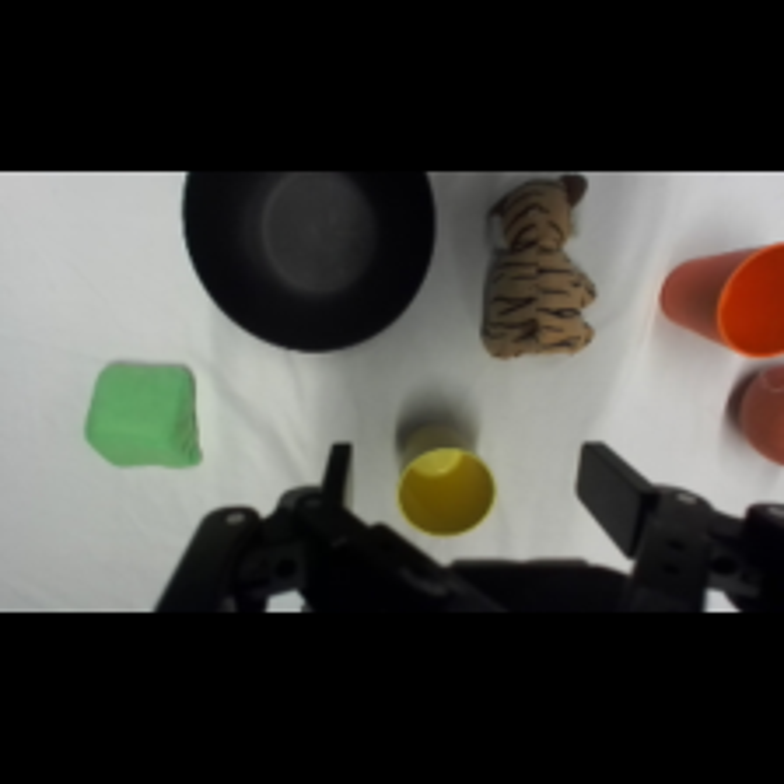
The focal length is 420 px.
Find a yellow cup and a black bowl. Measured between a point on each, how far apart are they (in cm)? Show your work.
Yellow cup: pixel (446, 488), depth: about 39.4 cm
Black bowl: pixel (299, 260), depth: about 35.8 cm
Offset across the image: about 23.8 cm
Depth offset = 39.4 - 35.8 = 3.6 cm
Total distance = sqrt(offset across the image^2 + depth offset^2) = sqrt(23.8^2 + 3.6^2) = 24.1 cm
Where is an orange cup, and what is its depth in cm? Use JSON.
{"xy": [736, 313], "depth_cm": 34.5}
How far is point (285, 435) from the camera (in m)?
0.41
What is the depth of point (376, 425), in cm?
40.9
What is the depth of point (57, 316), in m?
0.37
